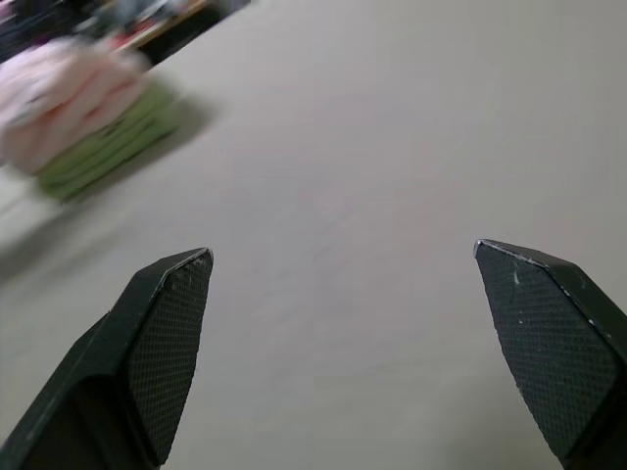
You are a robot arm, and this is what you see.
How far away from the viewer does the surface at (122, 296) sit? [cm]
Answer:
7.0
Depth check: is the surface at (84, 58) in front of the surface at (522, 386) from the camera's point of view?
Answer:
no
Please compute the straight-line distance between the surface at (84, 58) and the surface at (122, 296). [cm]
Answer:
37.2
